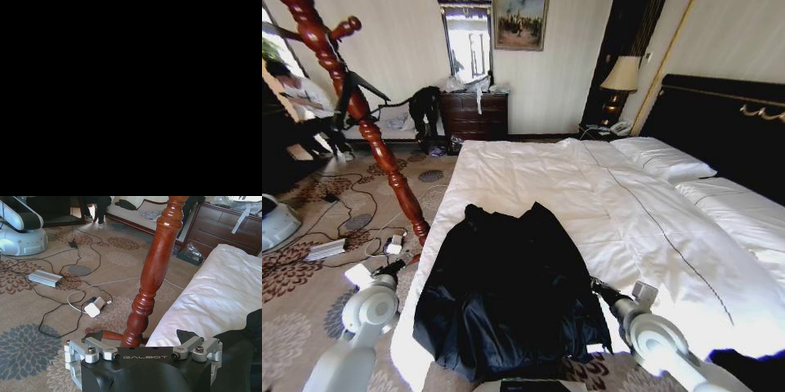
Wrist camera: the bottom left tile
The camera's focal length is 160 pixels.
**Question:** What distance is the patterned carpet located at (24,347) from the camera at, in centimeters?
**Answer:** 94.0 cm

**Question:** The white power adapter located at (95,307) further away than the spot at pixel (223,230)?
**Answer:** No

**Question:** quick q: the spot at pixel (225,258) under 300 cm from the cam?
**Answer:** Yes

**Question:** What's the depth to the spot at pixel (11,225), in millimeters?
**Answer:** 1631 mm

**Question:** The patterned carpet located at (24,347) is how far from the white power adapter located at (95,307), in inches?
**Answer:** 19.5 in

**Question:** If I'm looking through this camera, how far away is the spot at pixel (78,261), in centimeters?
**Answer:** 191.6 cm

